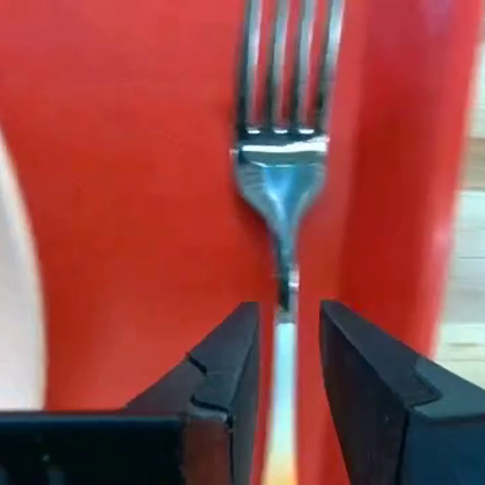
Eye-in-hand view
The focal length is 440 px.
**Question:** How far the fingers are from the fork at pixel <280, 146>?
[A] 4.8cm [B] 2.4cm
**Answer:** A

